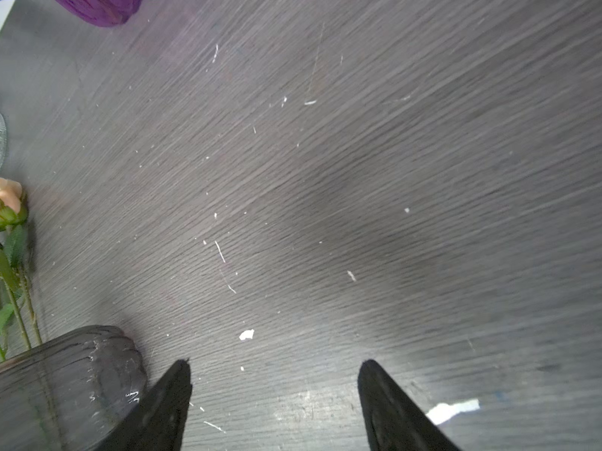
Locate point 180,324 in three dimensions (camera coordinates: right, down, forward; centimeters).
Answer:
(-9.7, 7.4, 19.2)

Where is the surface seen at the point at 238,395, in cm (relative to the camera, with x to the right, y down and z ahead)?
(-4.4, 11.0, 17.0)

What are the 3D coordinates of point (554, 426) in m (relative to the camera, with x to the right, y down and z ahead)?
(0.102, 0.076, 0.112)

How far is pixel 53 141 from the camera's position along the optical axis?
27.7cm

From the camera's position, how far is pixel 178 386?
0.247 feet

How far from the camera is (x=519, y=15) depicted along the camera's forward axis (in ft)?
0.397

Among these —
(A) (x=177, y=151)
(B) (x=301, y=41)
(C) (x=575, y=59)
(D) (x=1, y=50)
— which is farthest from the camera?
(D) (x=1, y=50)

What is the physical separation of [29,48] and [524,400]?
0.581 metres

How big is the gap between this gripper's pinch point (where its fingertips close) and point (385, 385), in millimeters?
39

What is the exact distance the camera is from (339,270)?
0.480 ft

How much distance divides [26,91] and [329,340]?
0.483 metres

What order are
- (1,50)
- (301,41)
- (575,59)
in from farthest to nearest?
(1,50), (301,41), (575,59)

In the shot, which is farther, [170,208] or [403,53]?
[170,208]

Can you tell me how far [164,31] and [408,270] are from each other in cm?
25.7

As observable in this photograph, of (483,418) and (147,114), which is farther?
(147,114)

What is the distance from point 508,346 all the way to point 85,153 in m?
0.368

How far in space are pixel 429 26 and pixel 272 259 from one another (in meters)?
0.143

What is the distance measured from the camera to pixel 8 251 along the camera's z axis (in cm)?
27.5

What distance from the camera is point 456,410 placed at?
4.89 inches

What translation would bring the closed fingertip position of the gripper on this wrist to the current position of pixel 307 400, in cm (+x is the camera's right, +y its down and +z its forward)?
(1.3, 4.7, 5.8)

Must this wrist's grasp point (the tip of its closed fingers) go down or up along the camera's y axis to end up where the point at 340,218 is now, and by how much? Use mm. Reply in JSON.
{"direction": "up", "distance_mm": 55}

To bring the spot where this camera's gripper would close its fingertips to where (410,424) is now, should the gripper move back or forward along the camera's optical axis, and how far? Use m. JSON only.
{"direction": "back", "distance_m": 0.027}

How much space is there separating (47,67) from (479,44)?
0.443m

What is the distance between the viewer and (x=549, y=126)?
0.116 m

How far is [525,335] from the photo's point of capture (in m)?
0.116

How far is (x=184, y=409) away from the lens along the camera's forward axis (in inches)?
3.13

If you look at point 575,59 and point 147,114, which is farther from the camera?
point 147,114
